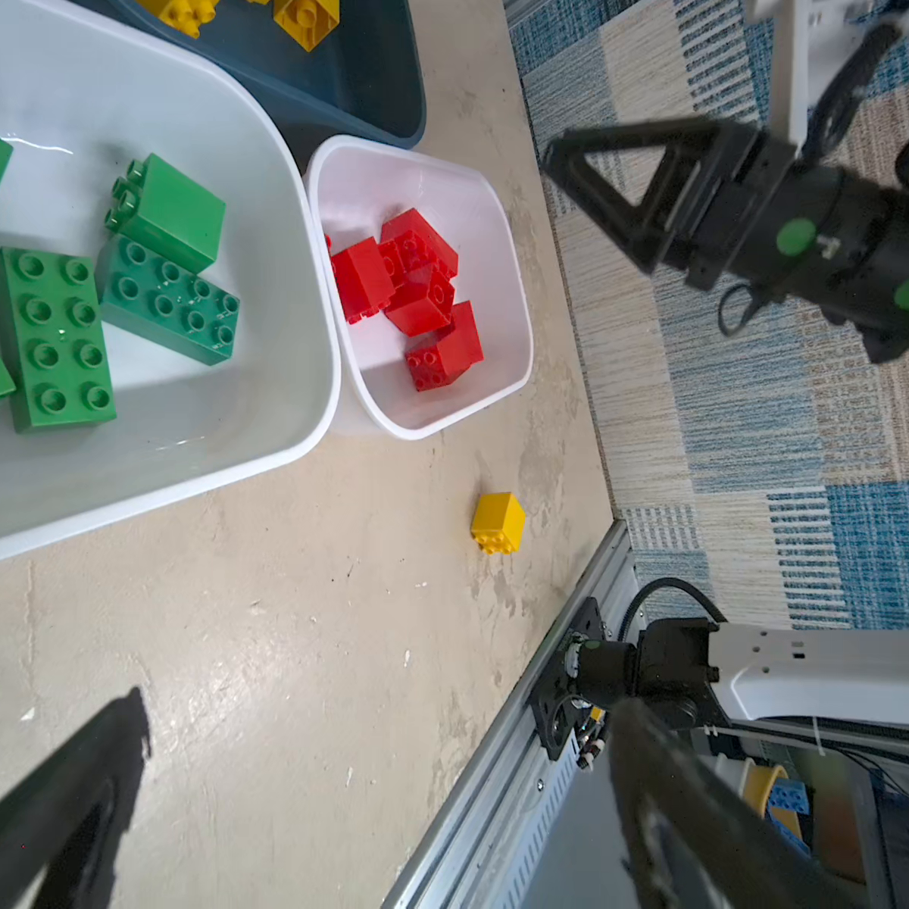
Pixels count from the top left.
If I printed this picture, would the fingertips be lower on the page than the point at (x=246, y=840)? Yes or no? No.
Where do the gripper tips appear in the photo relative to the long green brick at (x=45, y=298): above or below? Below.
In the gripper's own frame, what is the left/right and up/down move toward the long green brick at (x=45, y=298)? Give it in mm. left: 128, up: 45
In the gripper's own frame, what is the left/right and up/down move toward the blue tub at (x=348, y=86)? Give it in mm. left: 17, up: 139
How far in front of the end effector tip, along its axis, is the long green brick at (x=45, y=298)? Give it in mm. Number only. 141
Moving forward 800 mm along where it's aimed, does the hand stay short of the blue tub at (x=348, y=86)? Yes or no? No.
